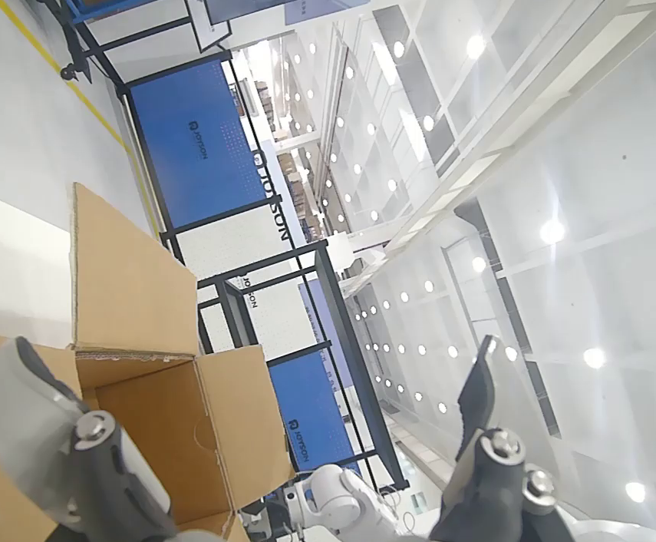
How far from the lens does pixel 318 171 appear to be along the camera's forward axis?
6.32 meters

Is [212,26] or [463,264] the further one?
[463,264]

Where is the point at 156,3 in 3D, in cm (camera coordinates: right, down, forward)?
(-133.7, -208.6, 296.1)

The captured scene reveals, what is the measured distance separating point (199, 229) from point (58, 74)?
5.113ft

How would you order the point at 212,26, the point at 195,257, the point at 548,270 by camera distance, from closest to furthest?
1. the point at 212,26
2. the point at 195,257
3. the point at 548,270

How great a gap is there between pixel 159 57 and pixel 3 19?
6.015 feet

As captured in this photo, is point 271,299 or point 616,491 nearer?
point 271,299

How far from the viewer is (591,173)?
4.31m

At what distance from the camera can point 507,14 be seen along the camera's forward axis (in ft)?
14.21

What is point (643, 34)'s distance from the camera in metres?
3.55

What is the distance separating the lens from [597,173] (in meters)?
4.26

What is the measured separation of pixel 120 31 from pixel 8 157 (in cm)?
217.8

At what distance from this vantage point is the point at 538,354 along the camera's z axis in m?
5.13

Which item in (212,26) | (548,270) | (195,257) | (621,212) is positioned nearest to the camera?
(212,26)

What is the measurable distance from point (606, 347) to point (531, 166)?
2387 millimetres

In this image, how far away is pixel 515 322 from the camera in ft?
17.97

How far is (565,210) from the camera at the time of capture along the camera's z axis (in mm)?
4592

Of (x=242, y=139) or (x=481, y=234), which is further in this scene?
(x=481, y=234)

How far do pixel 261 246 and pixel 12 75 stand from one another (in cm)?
213.5

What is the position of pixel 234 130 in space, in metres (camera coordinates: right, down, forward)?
(-0.931, -1.389, 3.783)

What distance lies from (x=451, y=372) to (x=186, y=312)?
670.5 centimetres

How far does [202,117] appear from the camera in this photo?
3766mm

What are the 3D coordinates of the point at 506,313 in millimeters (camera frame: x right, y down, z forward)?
(2647, 634, 5558)
